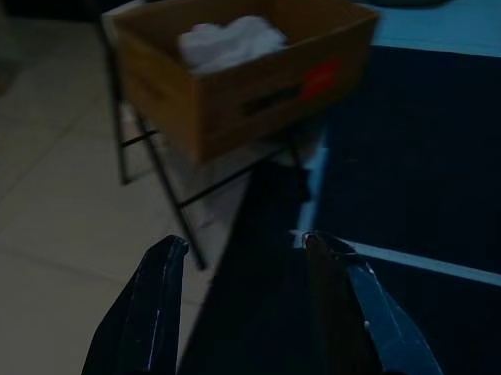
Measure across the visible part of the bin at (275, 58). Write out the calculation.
Physical span ≈ 51.8 cm
Opposite edges: (125, 95), (372, 35)
Span in pixels = √((372 − 125)² + (95 − 35)²) = 254 px
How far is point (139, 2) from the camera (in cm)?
94.8
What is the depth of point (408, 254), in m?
1.042
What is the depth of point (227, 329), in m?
0.915
